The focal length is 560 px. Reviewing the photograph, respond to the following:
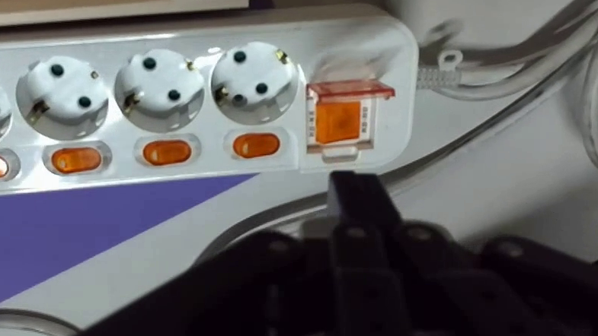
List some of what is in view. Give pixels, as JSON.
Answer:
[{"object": "clear reddish cover", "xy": [351, 90]}]

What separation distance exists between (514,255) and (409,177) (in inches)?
8.27

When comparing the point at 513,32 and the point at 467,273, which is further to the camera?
the point at 513,32

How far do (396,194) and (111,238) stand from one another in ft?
0.55

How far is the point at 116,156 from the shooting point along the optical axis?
0.26 m

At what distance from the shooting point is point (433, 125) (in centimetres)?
32.2

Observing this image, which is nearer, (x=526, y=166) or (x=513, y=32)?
(x=513, y=32)

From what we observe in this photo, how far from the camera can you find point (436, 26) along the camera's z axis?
29.7 centimetres

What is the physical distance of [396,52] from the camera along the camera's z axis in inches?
9.99

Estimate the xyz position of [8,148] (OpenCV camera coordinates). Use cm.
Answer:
(-13.3, -0.9, 24.6)

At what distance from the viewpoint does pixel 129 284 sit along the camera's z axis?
33.6cm

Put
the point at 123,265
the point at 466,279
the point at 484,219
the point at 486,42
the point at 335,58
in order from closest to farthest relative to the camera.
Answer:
the point at 466,279 < the point at 335,58 < the point at 486,42 < the point at 123,265 < the point at 484,219

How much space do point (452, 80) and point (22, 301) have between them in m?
0.28

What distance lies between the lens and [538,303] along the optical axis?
0.12 m

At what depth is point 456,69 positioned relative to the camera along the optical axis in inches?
11.36

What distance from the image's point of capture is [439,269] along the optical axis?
11.4cm

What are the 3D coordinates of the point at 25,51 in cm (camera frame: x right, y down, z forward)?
(-11.5, -4.9, 22.5)
